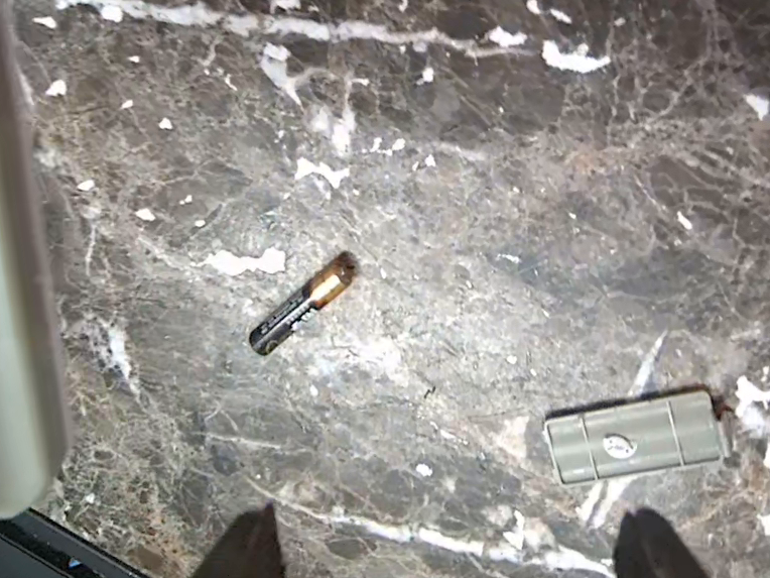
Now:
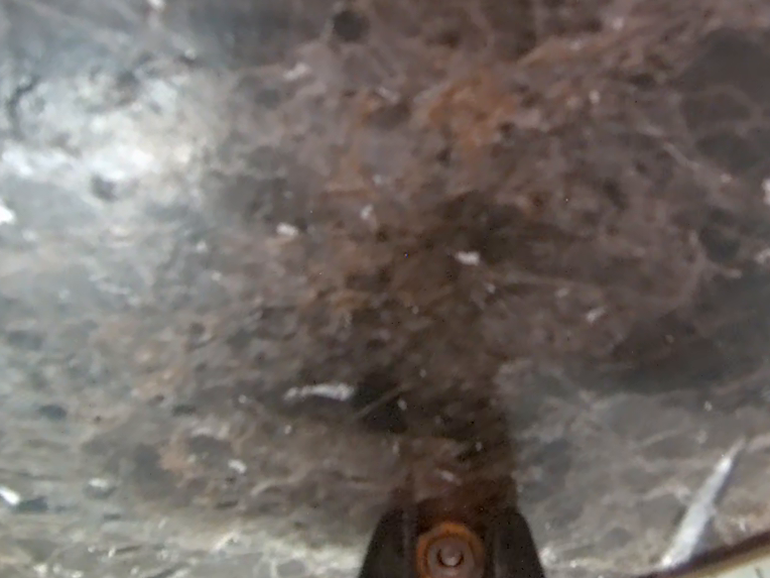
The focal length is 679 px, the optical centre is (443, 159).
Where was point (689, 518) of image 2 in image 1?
[642, 370]
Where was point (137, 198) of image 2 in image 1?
[474, 167]
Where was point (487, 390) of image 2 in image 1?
[568, 274]
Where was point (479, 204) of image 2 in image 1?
[579, 196]
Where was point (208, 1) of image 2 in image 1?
[515, 113]
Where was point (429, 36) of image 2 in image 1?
[575, 137]
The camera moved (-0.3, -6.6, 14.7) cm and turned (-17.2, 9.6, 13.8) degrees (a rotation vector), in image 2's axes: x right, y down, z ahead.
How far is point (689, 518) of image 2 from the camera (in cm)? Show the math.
Match in image 1: (642, 370)
Lens distortion: small, but non-square pixels can throw off triangulation
Estimated depth ≈ 9.8 cm
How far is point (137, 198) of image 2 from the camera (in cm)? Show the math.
Match in image 1: (474, 167)
Lens distortion: small
Corrected for the turn = (474, 167) rotated by (17.2, -9.6, -13.8) degrees = (334, -35)
Disparity in y = -35 - 198 = -233 px
Pixels from centre = -35 - 159 = -194 px
Depth = (focal length × move down - pixels from centre × move ahead) / disparity = (679 × (-6.6) - (-194) × 14.7) / (-233) = (-4481.4 - (-2851.8)) / (-233) = -1629.6 / (-233) = 7.0 cm
